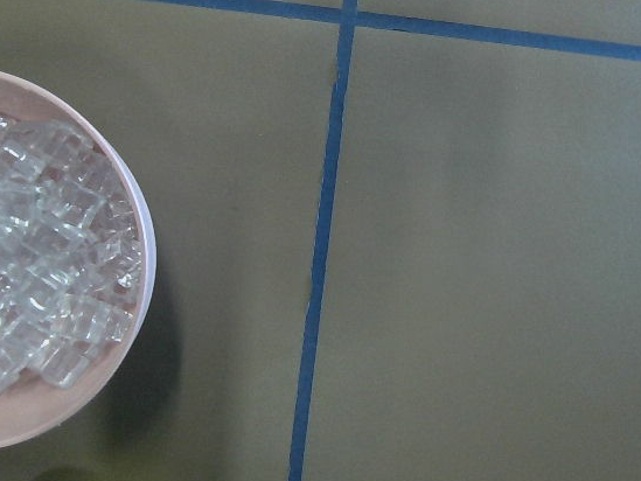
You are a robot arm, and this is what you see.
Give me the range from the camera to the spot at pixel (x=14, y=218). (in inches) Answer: 12.7 in or so.
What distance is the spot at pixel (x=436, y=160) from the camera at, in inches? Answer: Close to 14.7 in.
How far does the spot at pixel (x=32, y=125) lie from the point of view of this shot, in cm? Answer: Depth: 32.6 cm.
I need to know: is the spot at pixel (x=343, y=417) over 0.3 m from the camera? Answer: yes
